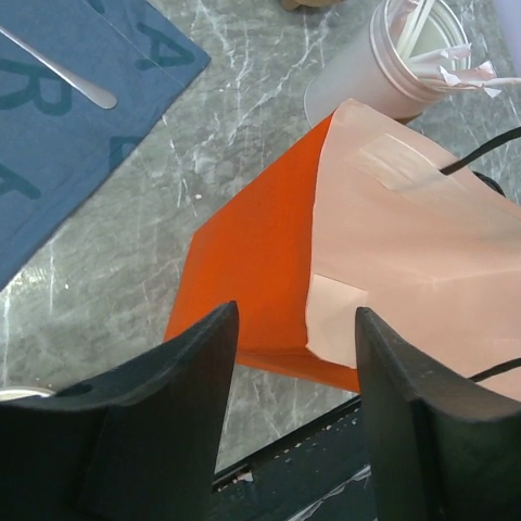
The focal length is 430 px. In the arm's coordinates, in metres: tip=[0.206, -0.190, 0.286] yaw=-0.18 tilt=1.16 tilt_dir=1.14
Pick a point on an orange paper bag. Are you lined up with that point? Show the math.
Orange paper bag: at (353, 223)
Spot straight below the gripper: (280, 316)
Gap right in the image: about 0.030 m
Gap up in the image: about 0.040 m
Image right, in the arm's axes = (cos(yaw), sin(yaw)) = (cos(-0.18), sin(-0.18)) = (0.984, -0.179)
Image up, in the arm's axes = (-sin(yaw), cos(yaw)) = (0.179, 0.984)
Move = gap right * image right + gap up * image up = 0.030 * (0.984, -0.179) + 0.040 * (0.179, 0.984) = (0.037, 0.034) m
Goal = tip + move = (0.206, -0.190) + (0.037, 0.034) = (0.243, -0.156) m
Distance to move = sqrt(0.037^2 + 0.034^2) = 0.050 m
Lined up (within 0.02 m)? 0.050 >= 0.02, so no
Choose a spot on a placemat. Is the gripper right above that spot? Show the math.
Placemat: at (45, 147)
Spot straight below the gripper: (280, 316)
Gap right in the image: about -0.108 m
Gap up in the image: about 0.156 m
Image right, in the arm's axes = (cos(yaw), sin(yaw)) = (cos(-0.18), sin(-0.18)) = (0.984, -0.179)
Image up, in the arm's axes = (-sin(yaw), cos(yaw)) = (0.179, 0.984)
Move = gap right * image right + gap up * image up = -0.108 * (0.984, -0.179) + 0.156 * (0.179, 0.984) = (-0.078, 0.173) m
Goal = tip + move = (0.206, -0.190) + (-0.078, 0.173) = (0.128, -0.017) m
Distance to move = sqrt((-0.078)^2 + 0.173^2) = 0.190 m
Lined up (within 0.02 m)? 0.190 >= 0.02, so no
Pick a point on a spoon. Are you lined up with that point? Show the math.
Spoon: at (100, 97)
Spot straight below the gripper: (280, 316)
Gap right in the image: about -0.071 m
Gap up in the image: about 0.215 m
Image right, in the arm's axes = (cos(yaw), sin(yaw)) = (cos(-0.18), sin(-0.18)) = (0.984, -0.179)
Image up, in the arm's axes = (-sin(yaw), cos(yaw)) = (0.179, 0.984)
Move = gap right * image right + gap up * image up = -0.071 * (0.984, -0.179) + 0.215 * (0.179, 0.984) = (-0.031, 0.224) m
Goal = tip + move = (0.206, -0.190) + (-0.031, 0.224) = (0.175, 0.034) m
Distance to move = sqrt((-0.031)^2 + 0.224^2) = 0.226 m
Lined up (within 0.02 m)? 0.226 >= 0.02, so no
